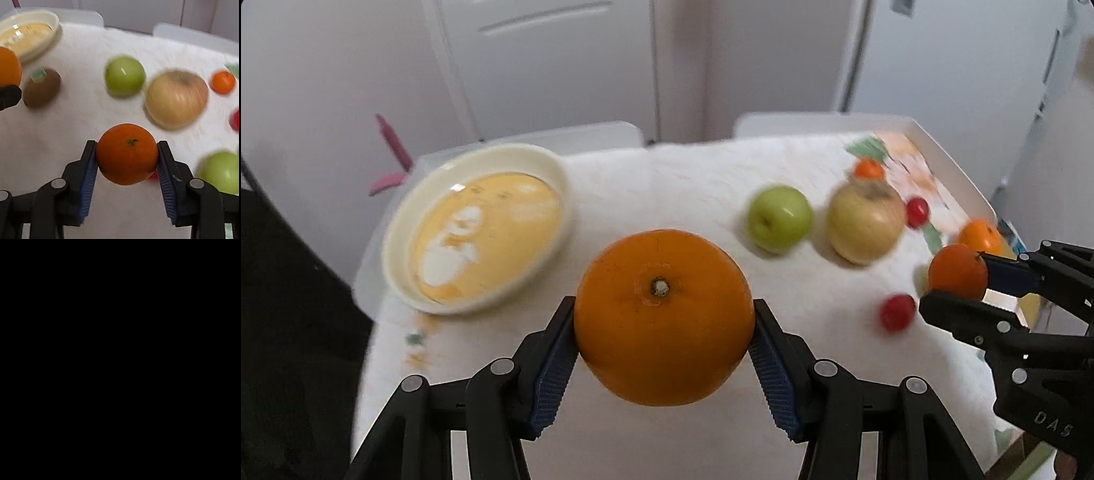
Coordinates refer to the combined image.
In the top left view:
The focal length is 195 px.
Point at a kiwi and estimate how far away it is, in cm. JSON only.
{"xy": [42, 87], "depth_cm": 23.5}
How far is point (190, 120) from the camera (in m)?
0.194
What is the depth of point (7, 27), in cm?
38.5
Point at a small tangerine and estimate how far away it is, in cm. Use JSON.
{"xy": [127, 153], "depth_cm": 9.8}
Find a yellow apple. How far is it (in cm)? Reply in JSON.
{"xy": [176, 98], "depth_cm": 18.5}
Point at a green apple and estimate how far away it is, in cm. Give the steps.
Location: (124, 76)
Opposite edges: (118, 56), (130, 96)
Span in the image = √((130 - 118)² + (96 - 56)²) = 42 px
Actual span ≈ 5.2 cm
Distance from the camera = focal length × actual span / span in the image = 195 × 5.2 / 42 = 24.1 cm
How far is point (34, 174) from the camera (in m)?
0.188
